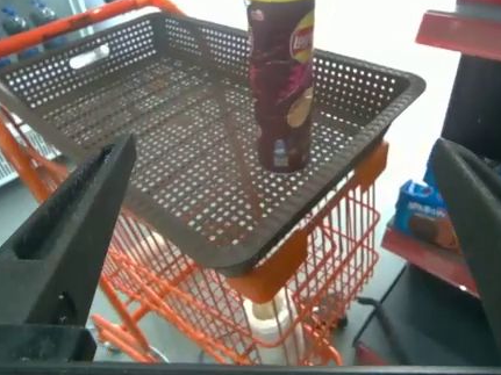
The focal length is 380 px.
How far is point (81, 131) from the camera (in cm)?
59.9
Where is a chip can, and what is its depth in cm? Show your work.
Pixel: (281, 74)
Edges: (250, 82), (312, 79)
Apparent size = sqrt((312 - 250)^2 + (82 - 79)^2) = 62 px
Actual size ≈ 6.5 cm
Depth = focal length * actual size / apparent size = 380 * 6.5 / 62 = 39.8 cm
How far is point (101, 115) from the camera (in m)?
0.635
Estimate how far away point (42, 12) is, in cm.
163.8
